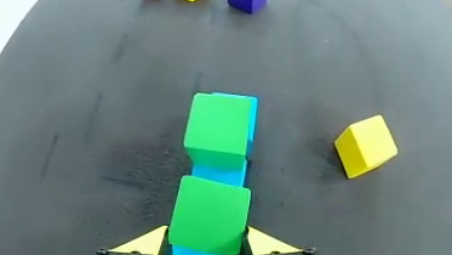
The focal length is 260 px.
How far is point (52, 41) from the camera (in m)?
0.256
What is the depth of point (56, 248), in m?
0.162
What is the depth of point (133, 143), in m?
0.191
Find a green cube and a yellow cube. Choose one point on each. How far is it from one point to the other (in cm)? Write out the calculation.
Green cube: pixel (210, 209), depth: about 10.4 cm
Yellow cube: pixel (366, 146), depth: about 14.0 cm
Gap across the image: about 10.4 cm
Depth gap = 14.0 - 10.4 = 3.6 cm
Distance = sqrt(gap across the image^2 + depth gap^2) = sqrt(10.4^2 + 3.6^2) = 11.0 cm
